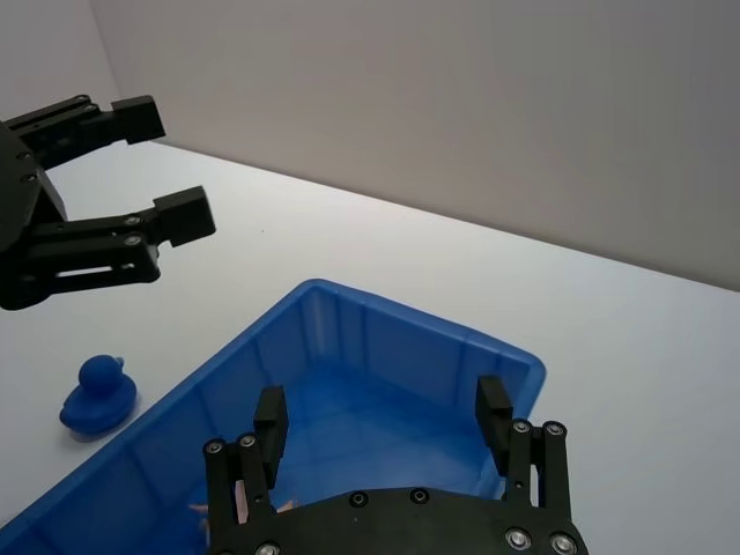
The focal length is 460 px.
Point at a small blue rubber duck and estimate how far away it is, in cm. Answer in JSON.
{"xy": [96, 400], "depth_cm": 31.5}
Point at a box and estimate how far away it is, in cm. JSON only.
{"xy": [429, 325], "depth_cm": 29.8}
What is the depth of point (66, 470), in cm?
29.9
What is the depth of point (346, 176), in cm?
62.5
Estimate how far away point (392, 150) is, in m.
0.56
